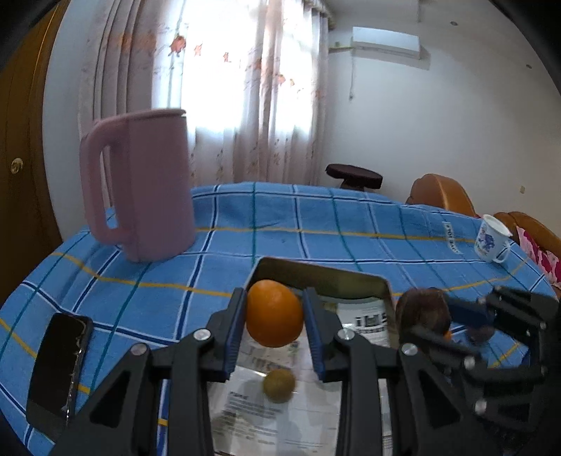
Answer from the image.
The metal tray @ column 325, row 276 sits 23.3 centimeters from the camera.
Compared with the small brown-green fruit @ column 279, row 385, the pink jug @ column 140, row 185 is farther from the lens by 10.1 centimeters.
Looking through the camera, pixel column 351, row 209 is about 40.6 centimeters away.
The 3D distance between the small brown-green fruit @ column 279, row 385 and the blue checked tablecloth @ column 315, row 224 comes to 30.1 centimeters.
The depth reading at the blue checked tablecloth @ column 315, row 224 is 39.1 centimeters.
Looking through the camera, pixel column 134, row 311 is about 19.6 centimeters away.
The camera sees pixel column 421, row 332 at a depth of 9.2 centimeters.
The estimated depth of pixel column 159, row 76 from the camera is 63.9 centimeters.
